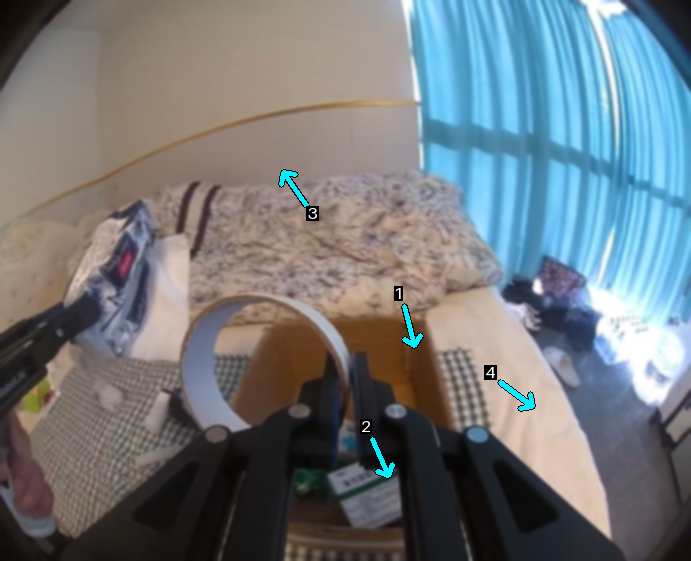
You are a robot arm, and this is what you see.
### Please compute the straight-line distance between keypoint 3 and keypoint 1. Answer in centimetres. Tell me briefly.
Approximately 113.0 cm.

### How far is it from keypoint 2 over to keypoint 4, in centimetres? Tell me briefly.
It comes to 28.9 cm.

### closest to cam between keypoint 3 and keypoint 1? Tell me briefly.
The nearer one is keypoint 1.

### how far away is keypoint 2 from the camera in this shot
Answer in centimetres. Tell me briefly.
21.7 cm or so.

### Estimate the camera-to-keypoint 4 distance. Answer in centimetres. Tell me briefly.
32.8 cm from the camera.

